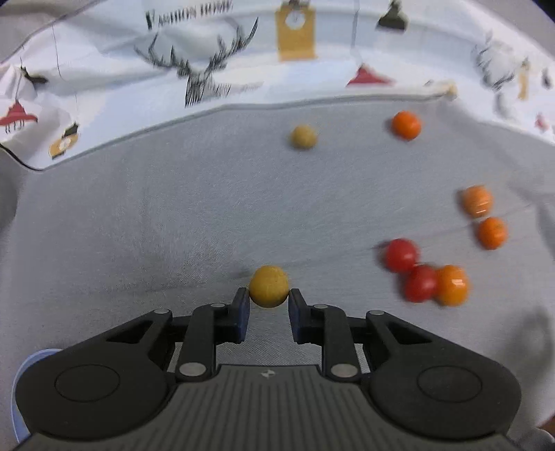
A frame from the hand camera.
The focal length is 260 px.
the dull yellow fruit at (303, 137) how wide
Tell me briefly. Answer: It measures about 1.2 inches.
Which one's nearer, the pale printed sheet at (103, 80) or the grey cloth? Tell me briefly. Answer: The grey cloth, by the look of it.
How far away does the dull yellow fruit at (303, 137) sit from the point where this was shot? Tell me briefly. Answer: Estimated at 10.3 inches.
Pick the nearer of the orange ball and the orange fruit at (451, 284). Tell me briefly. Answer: It's the orange fruit.
